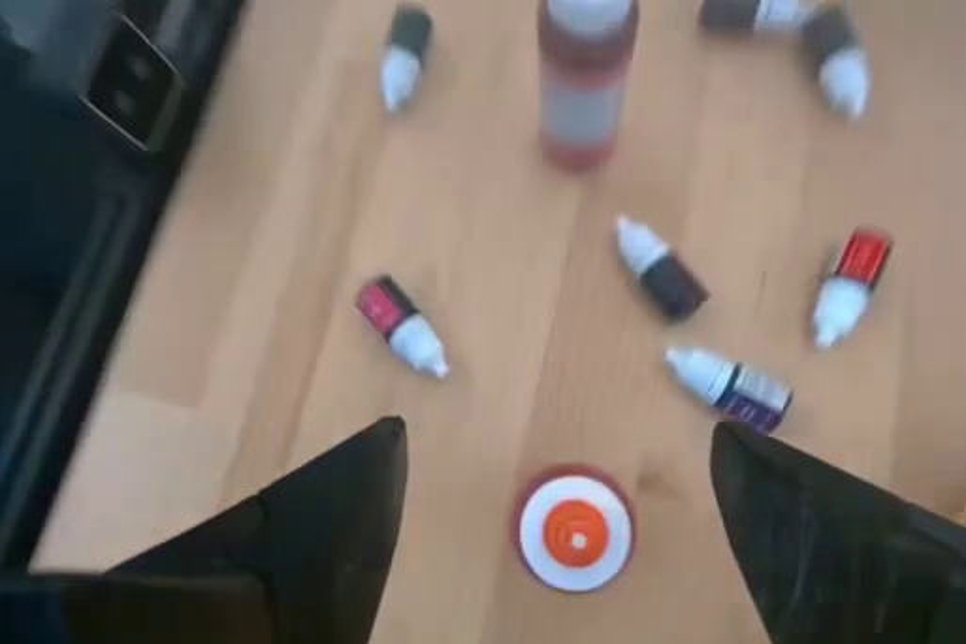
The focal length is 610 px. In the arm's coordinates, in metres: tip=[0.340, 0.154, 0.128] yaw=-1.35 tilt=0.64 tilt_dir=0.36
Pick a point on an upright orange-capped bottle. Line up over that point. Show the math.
Upright orange-capped bottle: pixel (573, 533)
Where the gripper would land: (570, 477)
Offset right in the picture ≈ 0.000 m
Offset up in the picture ≈ -0.022 m
Picture right, in the arm's axes = (cos(yaw), sin(yaw)) = (cos(-1.35), sin(-1.35)) = (0.219, -0.976)
Picture up, in the arm's axes = (-sin(yaw), cos(yaw)) = (0.976, 0.219)
Move = offset right × picture right + offset up × picture up = 0.000 × (0.219, -0.976) + (-0.022) × (0.976, 0.219) = (-0.021, -0.005) m
Target = tip + move = (0.340, 0.154) + (-0.021, -0.005) = (0.319, 0.149) m
Distance to move = √((-0.021)² + (-0.005)²) = 0.022 m
Lined up already (within 0.02 m)? 0.022 ≥ 0.02, so no
